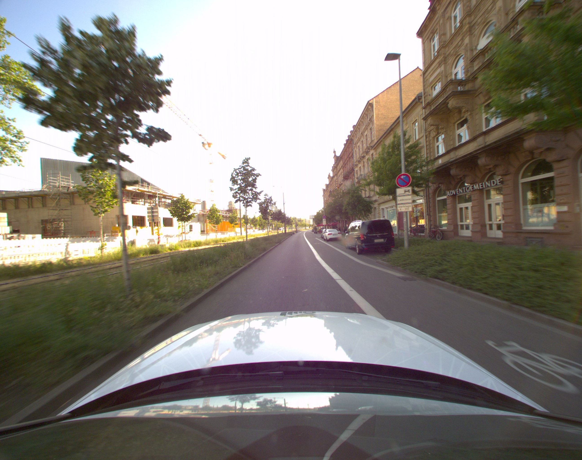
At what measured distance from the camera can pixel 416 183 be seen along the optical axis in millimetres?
13384

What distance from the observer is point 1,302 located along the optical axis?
251cm

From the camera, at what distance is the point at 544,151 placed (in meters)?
9.32

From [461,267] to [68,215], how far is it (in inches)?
2320

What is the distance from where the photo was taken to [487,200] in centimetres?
1302

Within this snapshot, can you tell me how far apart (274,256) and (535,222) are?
12887 millimetres

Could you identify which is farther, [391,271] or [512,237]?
[512,237]

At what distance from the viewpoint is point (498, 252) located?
550 centimetres

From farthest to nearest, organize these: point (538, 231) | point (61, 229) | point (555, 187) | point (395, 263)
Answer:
point (61, 229), point (538, 231), point (555, 187), point (395, 263)

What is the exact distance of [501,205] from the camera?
39.8 ft

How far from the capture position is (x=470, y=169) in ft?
43.5

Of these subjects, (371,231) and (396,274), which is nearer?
(396,274)

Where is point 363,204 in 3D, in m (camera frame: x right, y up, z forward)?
(7.81, 2.73, 24.71)

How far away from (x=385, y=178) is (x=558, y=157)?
6.82m

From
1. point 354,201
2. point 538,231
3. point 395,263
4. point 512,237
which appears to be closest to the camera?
point 395,263

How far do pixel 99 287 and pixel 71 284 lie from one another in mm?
907

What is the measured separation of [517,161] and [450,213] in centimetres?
552

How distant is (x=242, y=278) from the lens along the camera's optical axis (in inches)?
260

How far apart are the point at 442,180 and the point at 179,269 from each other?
56.9ft

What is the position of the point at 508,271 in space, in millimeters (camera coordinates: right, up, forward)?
(4405, -880, 4495)

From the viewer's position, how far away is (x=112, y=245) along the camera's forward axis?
1641 cm

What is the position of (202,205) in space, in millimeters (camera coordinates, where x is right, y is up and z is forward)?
(-28047, 6852, 66281)

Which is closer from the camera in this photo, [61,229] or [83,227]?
[61,229]
